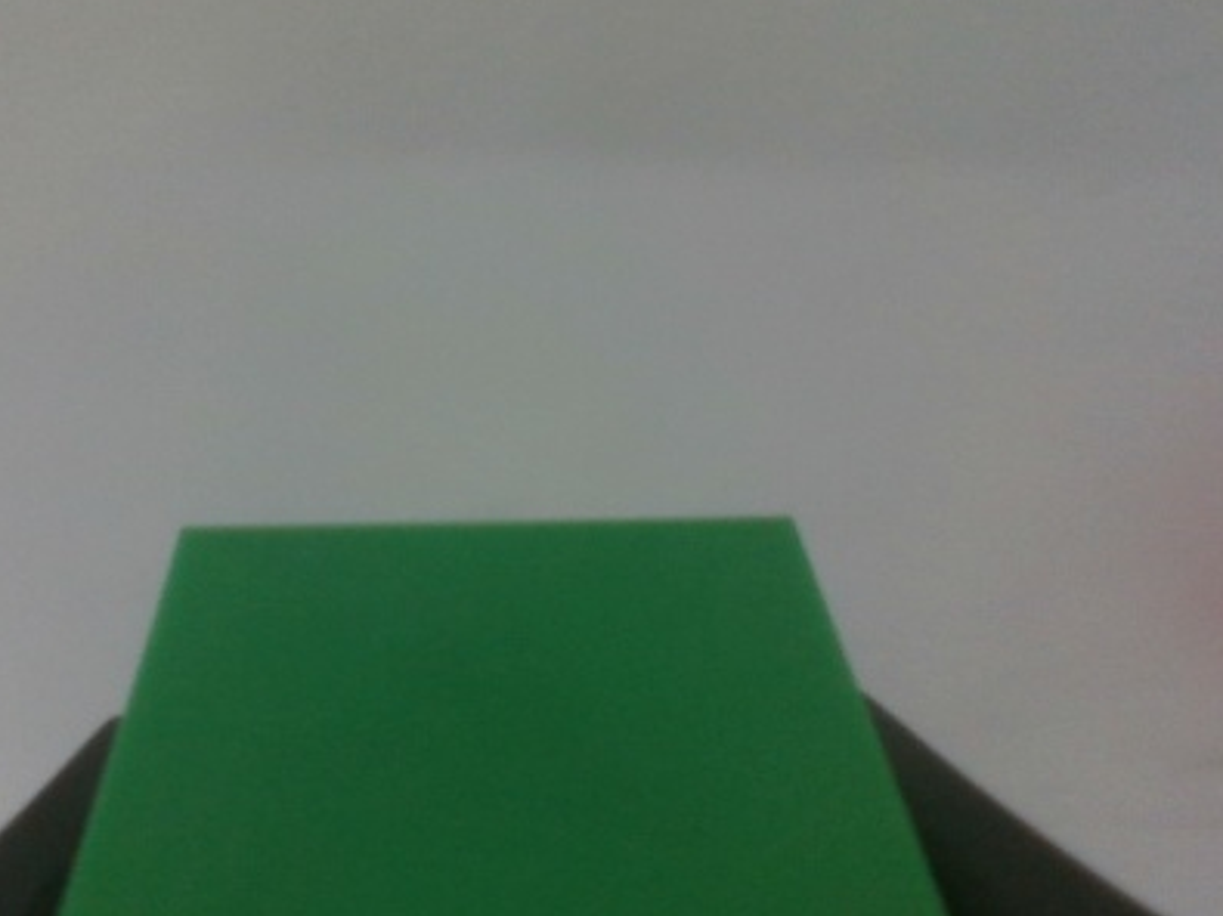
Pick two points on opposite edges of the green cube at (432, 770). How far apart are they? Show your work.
Physical size ~ 5.5 cm
Opposite edges: (106, 770), (890, 770)
Size in the image = 890 - 106 = 784 px
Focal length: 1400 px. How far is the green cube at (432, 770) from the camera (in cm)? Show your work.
Depth = focal length * physical size / size in the image = 1400 * 5.5 / 784 = 9.8 cm
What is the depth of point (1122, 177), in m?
0.185
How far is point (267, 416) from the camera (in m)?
0.192
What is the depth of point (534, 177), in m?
0.182
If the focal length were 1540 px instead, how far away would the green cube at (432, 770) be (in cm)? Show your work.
Depth = focal length * physical size / size in the image = 1540 * 5.5 / 784 = 10.8 cm
